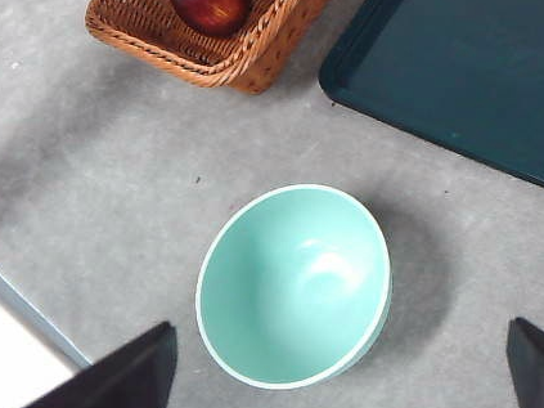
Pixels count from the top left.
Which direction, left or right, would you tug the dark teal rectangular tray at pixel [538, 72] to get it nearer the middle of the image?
left

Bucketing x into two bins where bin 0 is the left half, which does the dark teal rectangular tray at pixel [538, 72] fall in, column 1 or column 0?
column 1

